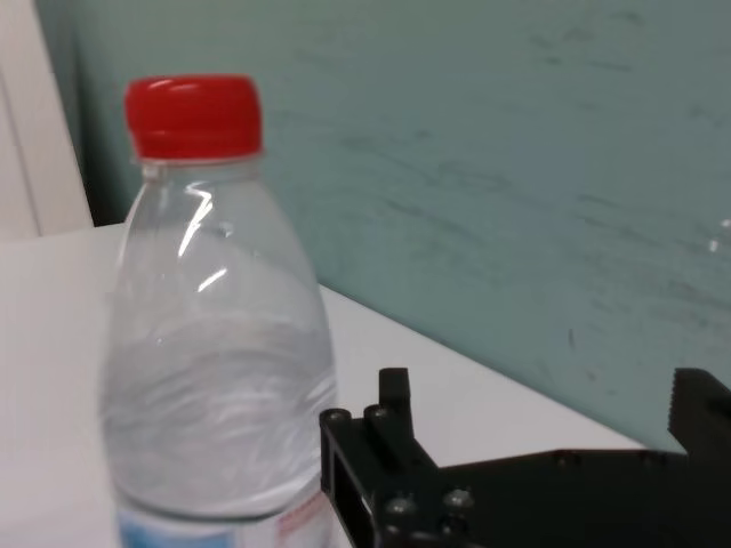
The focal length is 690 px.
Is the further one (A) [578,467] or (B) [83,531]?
(B) [83,531]

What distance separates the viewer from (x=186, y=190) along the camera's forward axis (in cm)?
16.8

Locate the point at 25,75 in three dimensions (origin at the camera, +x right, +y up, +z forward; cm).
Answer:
(-52.6, 31.3, 104.9)

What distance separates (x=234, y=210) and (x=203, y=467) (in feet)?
0.21

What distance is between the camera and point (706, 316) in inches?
14.76

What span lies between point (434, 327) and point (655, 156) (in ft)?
0.79

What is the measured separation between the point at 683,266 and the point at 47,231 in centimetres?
91.9

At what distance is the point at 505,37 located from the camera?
435 millimetres

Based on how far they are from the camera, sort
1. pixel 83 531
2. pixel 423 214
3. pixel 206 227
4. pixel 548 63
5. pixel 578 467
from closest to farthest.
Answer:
pixel 578 467 < pixel 206 227 < pixel 83 531 < pixel 548 63 < pixel 423 214

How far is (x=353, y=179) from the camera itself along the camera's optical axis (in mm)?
610

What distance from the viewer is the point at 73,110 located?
124.4 cm

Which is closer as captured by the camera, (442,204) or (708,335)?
(708,335)

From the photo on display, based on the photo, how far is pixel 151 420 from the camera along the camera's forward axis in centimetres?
17.0

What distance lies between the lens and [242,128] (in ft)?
0.55

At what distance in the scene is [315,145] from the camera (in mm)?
645

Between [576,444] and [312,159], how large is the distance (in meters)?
0.37

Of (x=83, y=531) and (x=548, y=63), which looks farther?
(x=548, y=63)

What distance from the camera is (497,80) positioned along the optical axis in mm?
449

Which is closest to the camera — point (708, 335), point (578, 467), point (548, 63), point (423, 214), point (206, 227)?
point (578, 467)

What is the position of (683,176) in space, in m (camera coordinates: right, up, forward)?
(0.161, 0.056, 0.365)

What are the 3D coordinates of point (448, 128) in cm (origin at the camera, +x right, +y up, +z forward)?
(5.2, 11.2, 49.7)

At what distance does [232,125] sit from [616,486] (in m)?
0.11

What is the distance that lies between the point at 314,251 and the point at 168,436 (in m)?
0.53
